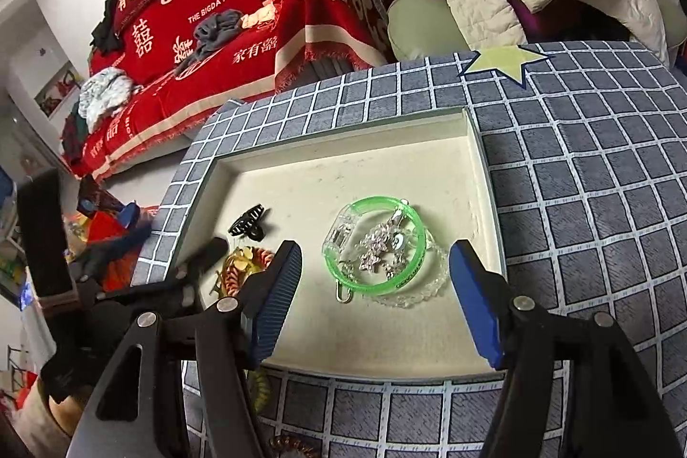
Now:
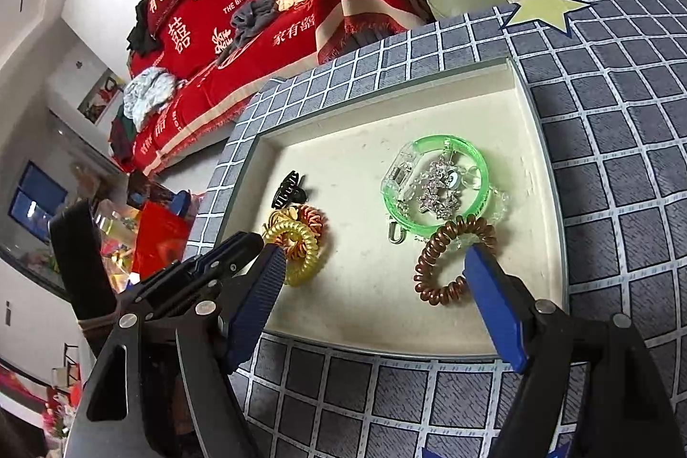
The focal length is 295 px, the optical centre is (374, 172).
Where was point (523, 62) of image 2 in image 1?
[477, 110]
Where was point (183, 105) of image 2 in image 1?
[137, 112]
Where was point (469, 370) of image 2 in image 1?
[420, 392]
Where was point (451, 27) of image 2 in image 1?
[411, 69]
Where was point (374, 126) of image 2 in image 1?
[330, 161]
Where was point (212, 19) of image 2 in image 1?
[176, 26]
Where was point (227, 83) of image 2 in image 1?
[182, 95]
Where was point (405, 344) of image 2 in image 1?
[359, 368]
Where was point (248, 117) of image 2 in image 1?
[204, 137]
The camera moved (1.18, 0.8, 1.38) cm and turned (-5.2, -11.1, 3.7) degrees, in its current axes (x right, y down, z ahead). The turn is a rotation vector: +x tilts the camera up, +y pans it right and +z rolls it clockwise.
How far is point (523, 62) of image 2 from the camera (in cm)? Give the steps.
Same point in image 1: (477, 110)
Lens distortion: too large to triangulate
Estimated depth ≈ 24.4 cm
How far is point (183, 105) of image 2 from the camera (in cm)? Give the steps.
Same point in image 1: (137, 112)
Lens distortion: too large to triangulate
Estimated depth ≈ 134.7 cm
